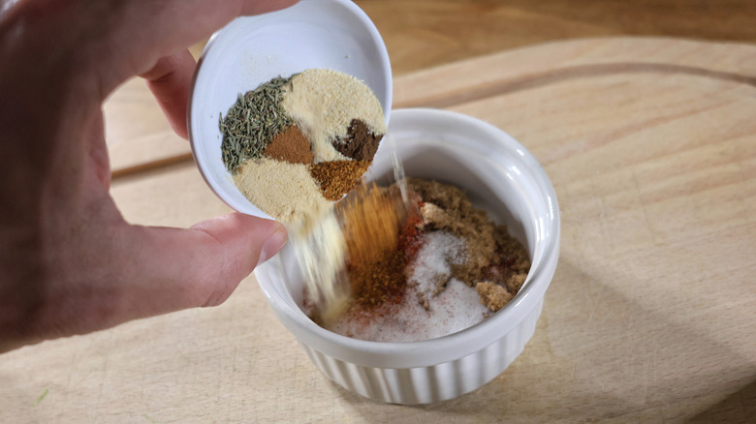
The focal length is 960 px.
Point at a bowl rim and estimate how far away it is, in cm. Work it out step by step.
Position in the image: (450, 341)
Edges: (345, 361), (549, 184)
Size in the image = √((549 - 345)² + (361 - 184)²) = 270 px
Actual size ≈ 7.6 cm
Depth = focal length × actual size / size in the image = 960 × 7.6 / 270 = 27.0 cm
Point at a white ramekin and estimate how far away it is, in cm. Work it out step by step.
Position in the image: (479, 342)
Edges: (368, 397), (511, 138)
Size in the image = √((511 - 368)² + (397 - 138)²) = 296 px
Actual size ≈ 8.9 cm
Depth = focal length × actual size / size in the image = 960 × 8.9 / 296 = 28.9 cm
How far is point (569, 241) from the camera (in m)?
0.338
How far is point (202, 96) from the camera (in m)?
0.269
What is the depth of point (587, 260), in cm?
33.2
